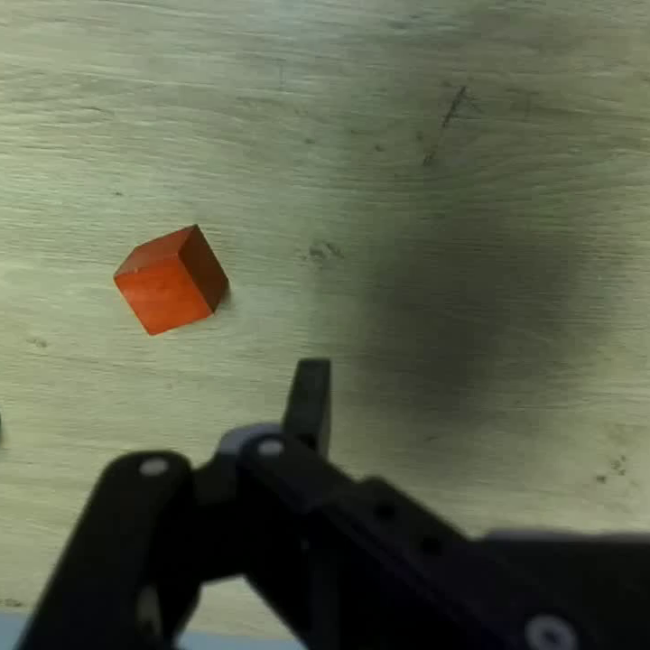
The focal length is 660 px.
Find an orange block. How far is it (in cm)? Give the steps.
Location: (171, 278)
Edge pixels: (129, 305), (215, 258)
Span in pixels = √((215 - 129)² + (305 - 258)²) = 98 px
Real span ≈ 5.2 cm
Distance from the camera = focal length · real span / span in pixels = 660 · 5.2 / 98 = 35.0 cm
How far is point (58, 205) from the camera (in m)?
0.361
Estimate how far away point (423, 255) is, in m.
0.373
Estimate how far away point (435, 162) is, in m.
0.346
